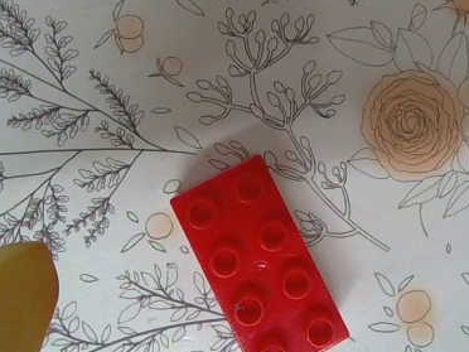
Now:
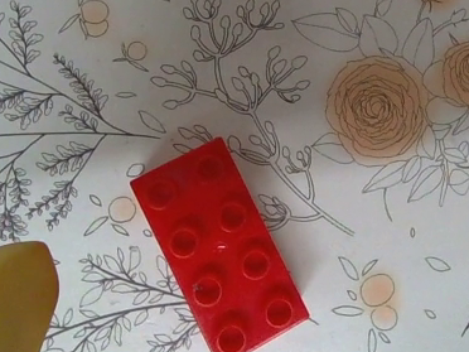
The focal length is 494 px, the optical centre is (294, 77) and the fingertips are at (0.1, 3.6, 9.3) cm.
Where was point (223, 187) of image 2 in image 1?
[264, 206]
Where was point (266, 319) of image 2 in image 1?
[308, 339]
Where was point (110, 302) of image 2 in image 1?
[148, 318]
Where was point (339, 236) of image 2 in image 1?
[375, 252]
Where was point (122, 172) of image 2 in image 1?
[159, 188]
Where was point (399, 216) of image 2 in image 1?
[434, 231]
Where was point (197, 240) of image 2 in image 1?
[238, 260]
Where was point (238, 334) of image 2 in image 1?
out of view
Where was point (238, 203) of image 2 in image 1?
[280, 223]
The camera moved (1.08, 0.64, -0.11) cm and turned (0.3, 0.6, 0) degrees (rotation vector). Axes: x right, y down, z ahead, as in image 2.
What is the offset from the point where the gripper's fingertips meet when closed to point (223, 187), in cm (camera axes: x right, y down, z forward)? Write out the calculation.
In image 1: (264, 206)
Lens distortion: small
Corrected for the turn = (264, 206) rotated by (-0.3, -0.6, 0) degrees = (259, 209)
Shift in x = 259 - 223 = 36 px
Pixels from centre = 259 - 294 = -35 px
Depth = (focal length * move right - pixels from centre * move ahead) / shift = (494 * 1.08 - (-35) * (-0.11)) / 36 = (533.52 - 3.85) / 36 = 529.67 / 36 = 14.7 cm
Right of the camera = (x - centre x) * depth / focal length = (223 - 294) * 14.7 / 494 = -2.1 cm
Down from the camera = (y - centre y) * depth / focal length = (187 - 77) * 14.7 / 494 = 3.3 cm
From the fingertips = (right, down, depth) - fingertips = (-2.1, 3.3, 14.7) - (0.1, 3.6, 9.3) = (-2.2, -0.3, 5.4) cm
If I closed now, would that point be between the fingertips? no
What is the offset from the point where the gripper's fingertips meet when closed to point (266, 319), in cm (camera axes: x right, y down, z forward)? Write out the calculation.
In image 1: (308, 339)
Lens distortion: small
Corrected for the turn = (308, 339) rotated by (-0.3, -0.6, 0) degrees = (303, 342)
Shift in x = 303 - 266 = 37 px
Pixels from centre = 303 - 294 = 9 px
Depth = (focal length * move right - pixels from centre * move ahead) / shift = (494 * 1.08 - 9 * (-0.11)) / 37 = (533.52 - (-0.99)) / 37 = 534.51 / 37 = 14.4 cm
Right of the camera = (x - centre x) * depth / focal length = (266 - 294) * 14.4 / 494 = -0.8 cm
Down from the camera = (y - centre y) * depth / focal length = (319 - 77) * 14.4 / 494 = 7.1 cm
From the fingertips = (right, down, depth) - fingertips = (-0.8, 7.1, 14.4) - (0.1, 3.6, 9.3) = (-0.9, 3.5, 5.1) cm
If I closed now, would that point be between the fingertips? no
